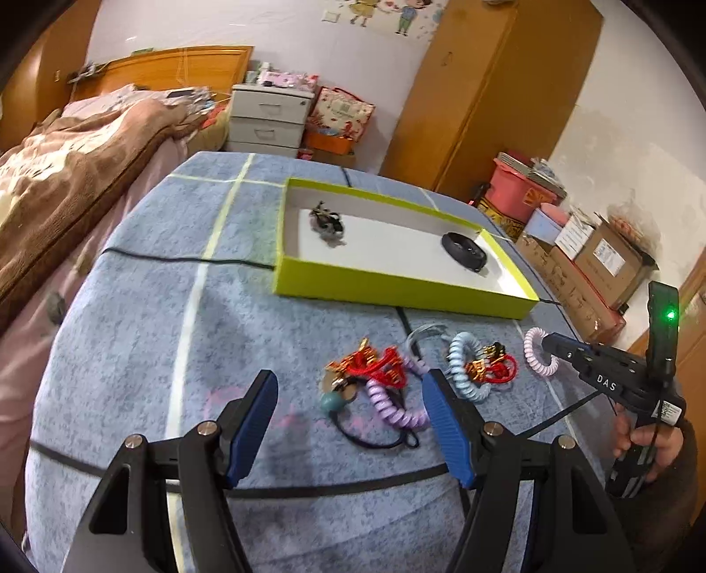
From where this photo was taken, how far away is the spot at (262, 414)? Approximately 9.2 cm
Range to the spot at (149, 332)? Approximately 13.4 cm
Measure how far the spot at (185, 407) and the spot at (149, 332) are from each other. Approximately 5.5 cm
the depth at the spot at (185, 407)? Approximately 11.6 cm
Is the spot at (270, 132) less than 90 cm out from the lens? Nope
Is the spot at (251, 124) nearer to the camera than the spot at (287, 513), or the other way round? The spot at (287, 513)
